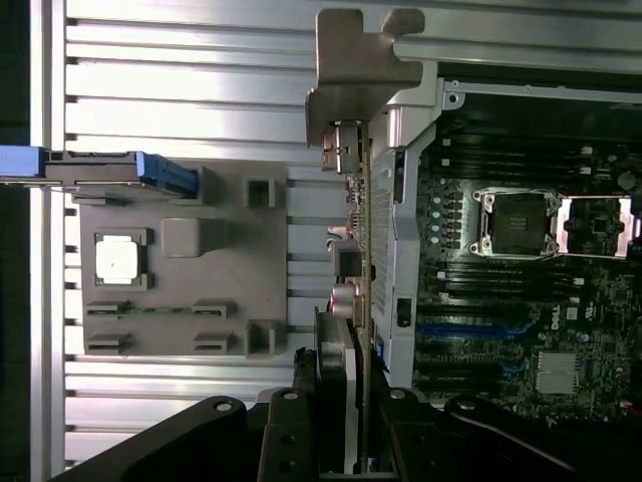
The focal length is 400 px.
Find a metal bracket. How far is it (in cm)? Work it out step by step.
Location: (359, 70)
Endpoints: (317, 77), (421, 77)
Apparent size = 421 - 317 = 104 px
True size ≈ 2.8 cm
Depth = focal length * true size / apparent size = 400 * 2.8 / 104 = 10.8 cm
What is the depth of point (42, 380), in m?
0.429
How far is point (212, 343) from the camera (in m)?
0.402
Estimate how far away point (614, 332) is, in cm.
42.6
